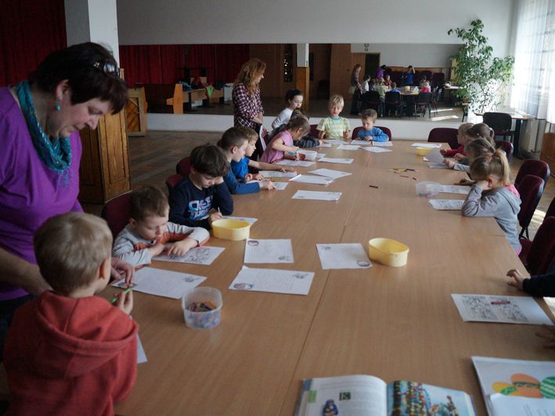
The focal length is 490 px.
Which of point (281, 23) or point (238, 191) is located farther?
point (281, 23)

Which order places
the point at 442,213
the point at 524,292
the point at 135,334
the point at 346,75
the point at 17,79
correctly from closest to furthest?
the point at 135,334, the point at 524,292, the point at 442,213, the point at 17,79, the point at 346,75

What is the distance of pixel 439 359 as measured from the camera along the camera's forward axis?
1.39 m

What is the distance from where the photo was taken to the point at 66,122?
154cm

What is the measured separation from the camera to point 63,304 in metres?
1.15

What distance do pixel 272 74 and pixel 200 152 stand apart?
48.1ft

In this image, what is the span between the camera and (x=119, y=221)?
2.45 meters

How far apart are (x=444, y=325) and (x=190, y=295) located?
842 mm

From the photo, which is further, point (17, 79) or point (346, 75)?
point (346, 75)

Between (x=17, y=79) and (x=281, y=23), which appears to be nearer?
(x=17, y=79)

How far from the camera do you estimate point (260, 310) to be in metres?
1.68

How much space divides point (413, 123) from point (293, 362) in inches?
383

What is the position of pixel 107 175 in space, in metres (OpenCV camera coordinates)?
(-2.00, -0.38, 5.76)

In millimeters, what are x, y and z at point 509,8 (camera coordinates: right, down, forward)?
(4518, -3900, 9364)

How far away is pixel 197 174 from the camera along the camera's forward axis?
9.05 ft

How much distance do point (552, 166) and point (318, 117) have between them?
205 inches

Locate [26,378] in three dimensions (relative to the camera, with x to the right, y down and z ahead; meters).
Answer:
(-0.59, 0.40, 1.15)

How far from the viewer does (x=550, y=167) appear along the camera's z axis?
7127mm

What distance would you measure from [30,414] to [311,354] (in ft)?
2.39

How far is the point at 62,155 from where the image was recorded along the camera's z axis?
5.30 ft

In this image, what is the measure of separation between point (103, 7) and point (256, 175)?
3273 mm

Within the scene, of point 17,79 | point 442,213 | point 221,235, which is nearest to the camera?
point 221,235

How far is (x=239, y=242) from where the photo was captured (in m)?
2.34
